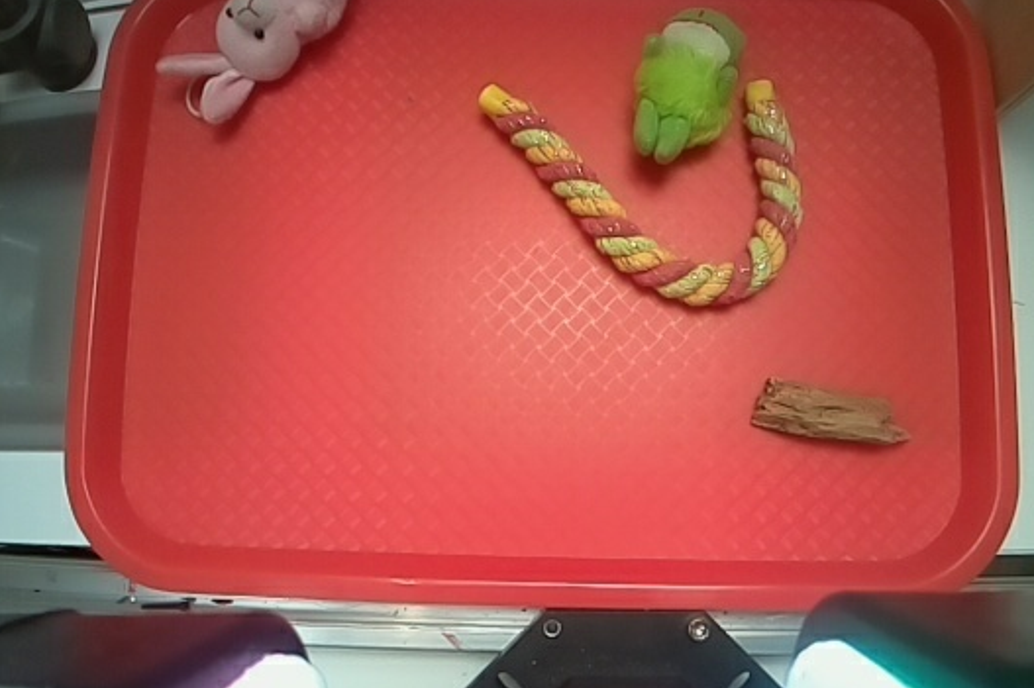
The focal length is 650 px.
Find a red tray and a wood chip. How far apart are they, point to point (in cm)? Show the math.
Red tray: pixel (365, 434), depth ≈ 28.8 cm
Wood chip: pixel (827, 414), depth ≈ 27.3 cm
Difference across the image ≈ 20.0 cm
Depth difference = 28.8 − 27.3 = 1.5 cm
Distance = √(difference across the image² + depth difference²) = √(20.0² + 1.5²) = 20.1 cm
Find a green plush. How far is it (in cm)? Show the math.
Position in the image: (687, 85)
Edges: (637, 78), (733, 96)
Size in the image = √((733 − 637)² + (96 − 78)²) = 98 px
Physical size ≈ 4.3 cm
Depth = focal length × physical size / size in the image = 650 × 4.3 / 98 = 28.5 cm
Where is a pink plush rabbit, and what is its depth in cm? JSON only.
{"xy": [258, 20], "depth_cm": 28.2}
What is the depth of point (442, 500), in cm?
28.5
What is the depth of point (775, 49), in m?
0.299
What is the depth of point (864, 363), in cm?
28.5
